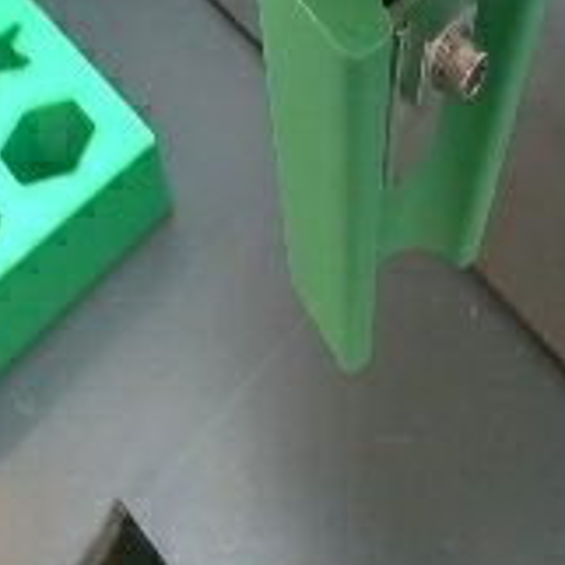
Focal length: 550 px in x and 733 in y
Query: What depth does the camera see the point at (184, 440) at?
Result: The point at (184, 440) is at a depth of 11.9 inches.
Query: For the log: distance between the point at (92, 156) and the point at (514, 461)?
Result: Straight-line distance, the point at (92, 156) to the point at (514, 461): 10.4 inches.
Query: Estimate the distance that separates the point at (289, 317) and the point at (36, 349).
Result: The real-world distance between the point at (289, 317) and the point at (36, 349) is approximately 5.6 inches.
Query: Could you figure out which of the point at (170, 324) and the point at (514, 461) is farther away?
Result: In terms of distance to the camera, between the point at (170, 324) and the point at (514, 461) the larger belongs to the point at (170, 324).
